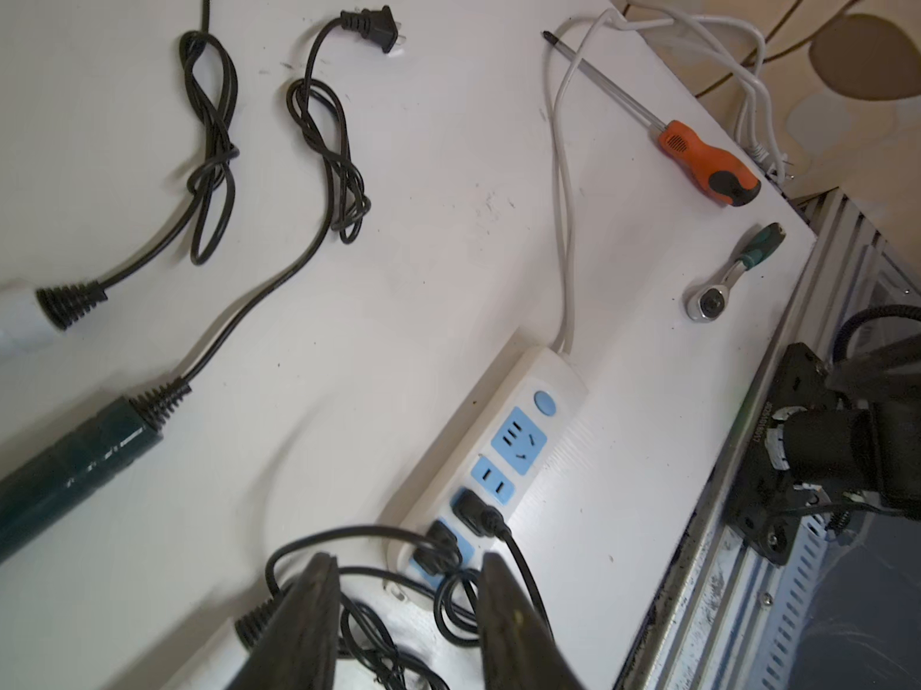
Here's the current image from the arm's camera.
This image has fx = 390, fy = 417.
Of the two candidates, the black plug at pixel <482, 519> and the power strip, the one nearest the TCP is the black plug.
